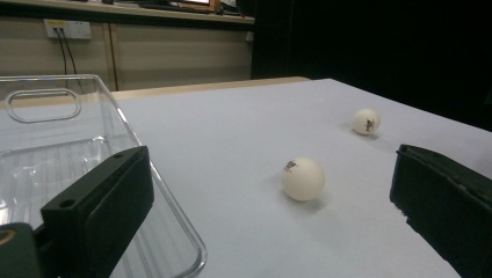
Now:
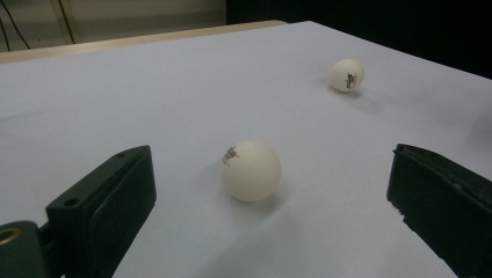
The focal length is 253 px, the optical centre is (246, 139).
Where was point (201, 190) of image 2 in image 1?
[264, 193]
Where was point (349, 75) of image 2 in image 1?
[368, 121]
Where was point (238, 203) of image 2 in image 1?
[292, 203]
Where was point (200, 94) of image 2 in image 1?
[251, 130]
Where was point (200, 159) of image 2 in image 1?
[260, 173]
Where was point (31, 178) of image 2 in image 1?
hidden
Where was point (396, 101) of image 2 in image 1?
[407, 143]
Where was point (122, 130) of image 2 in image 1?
[200, 150]
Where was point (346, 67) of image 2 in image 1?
[365, 114]
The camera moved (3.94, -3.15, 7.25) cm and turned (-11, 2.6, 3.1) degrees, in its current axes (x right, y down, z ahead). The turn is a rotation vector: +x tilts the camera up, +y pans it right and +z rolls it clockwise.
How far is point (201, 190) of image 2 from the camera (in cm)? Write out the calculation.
Same point in image 1: (264, 193)
Lens distortion: small
With the camera's turn undone = (264, 193) rotated by (11, -2.6, -3.1) degrees = (254, 143)
Shift in x = 254 − 201 = 53 px
Pixels from centre = 254 − 246 = 8 px
Depth = (focal length × move right − pixels from centre × move ahead) ÷ shift = (253 × 3.94 − 8 × 7.25) ÷ 53 = (996.82 − 58) ÷ 53 = 938.82 ÷ 53 = 17.7 cm
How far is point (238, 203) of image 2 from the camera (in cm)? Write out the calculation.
Same point in image 1: (292, 203)
Lens distortion: small
With the camera's turn undone = (292, 203) rotated by (11, -2.6, -3.1) degrees = (281, 151)
Shift in y = 151 − 203 = -52 px
Pixels from centre = 151 − 139 = 12 px
Depth = (focal length × move down − pixels from centre × move ahead) ÷ shift = (253 × (-3.15) − 12 × 7.25) ÷ (-52) = (-796.95 − 87) ÷ (-52) = -883.95 ÷ (-52) = 17.0 cm
